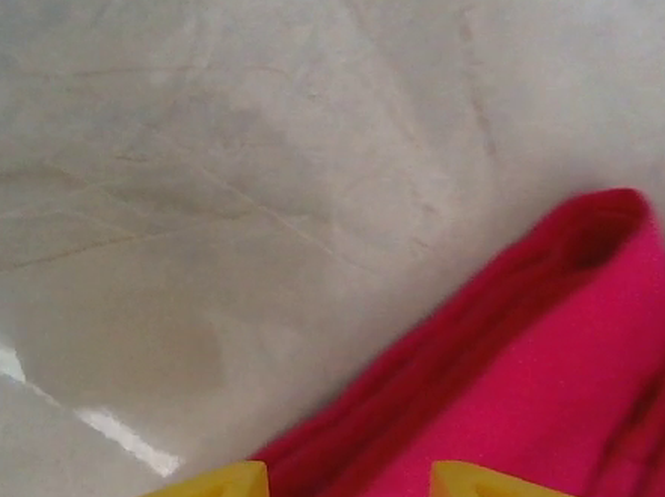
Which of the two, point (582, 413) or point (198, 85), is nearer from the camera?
point (198, 85)

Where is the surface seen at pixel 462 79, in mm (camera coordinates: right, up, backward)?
(20, 27, -94)

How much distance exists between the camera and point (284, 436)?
0.111m

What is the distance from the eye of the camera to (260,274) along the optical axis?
0.313 feet

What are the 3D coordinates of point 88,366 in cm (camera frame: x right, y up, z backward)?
(-3.8, -1.8, -9.1)

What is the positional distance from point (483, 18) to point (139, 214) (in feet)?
0.194

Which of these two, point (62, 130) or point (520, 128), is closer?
point (62, 130)

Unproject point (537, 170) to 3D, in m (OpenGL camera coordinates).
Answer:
(0.037, 0.014, -0.107)

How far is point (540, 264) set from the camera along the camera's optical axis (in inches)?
4.40

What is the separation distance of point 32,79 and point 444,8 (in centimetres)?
5.7

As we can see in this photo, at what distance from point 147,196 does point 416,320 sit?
5.4cm

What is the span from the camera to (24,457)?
3.70 inches

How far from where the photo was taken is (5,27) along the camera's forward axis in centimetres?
7.0

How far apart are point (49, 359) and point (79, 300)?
0.011m

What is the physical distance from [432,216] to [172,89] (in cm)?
4.8

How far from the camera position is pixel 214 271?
0.303 ft

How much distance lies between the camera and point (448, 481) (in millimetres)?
79

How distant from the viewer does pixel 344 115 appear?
8.9 centimetres

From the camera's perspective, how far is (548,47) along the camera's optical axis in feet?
0.318

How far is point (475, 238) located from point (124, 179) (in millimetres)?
61

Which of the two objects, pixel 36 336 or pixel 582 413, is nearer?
pixel 36 336
